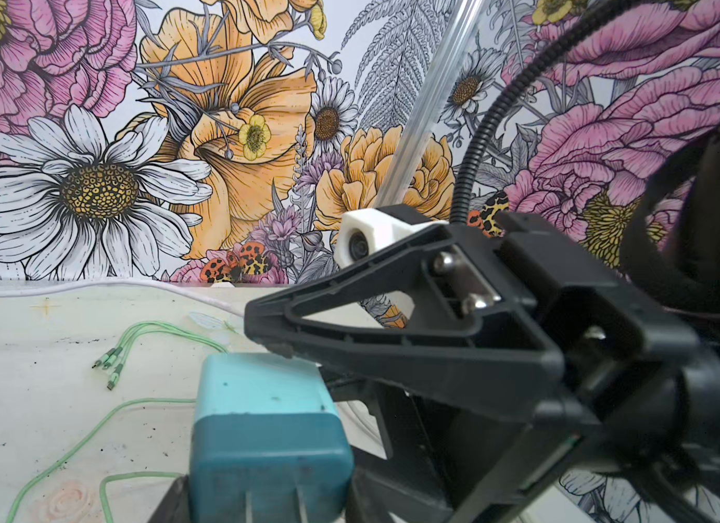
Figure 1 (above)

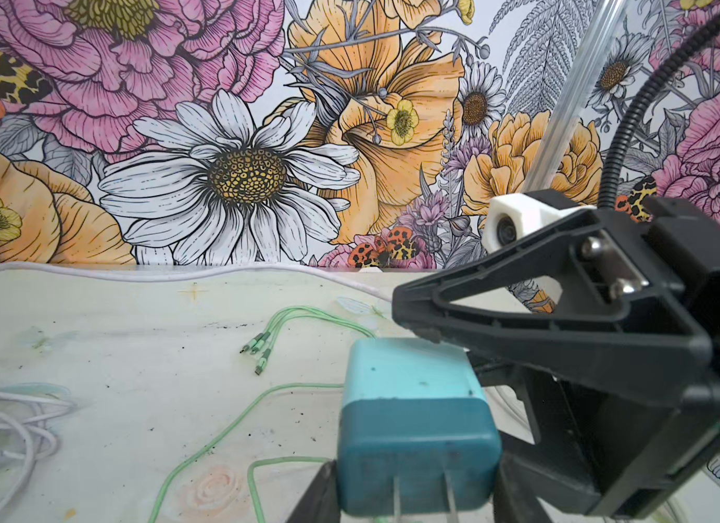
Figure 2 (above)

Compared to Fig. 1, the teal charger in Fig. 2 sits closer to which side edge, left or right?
right
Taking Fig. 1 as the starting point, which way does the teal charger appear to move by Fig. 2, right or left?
right
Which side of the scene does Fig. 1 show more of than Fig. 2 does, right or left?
right
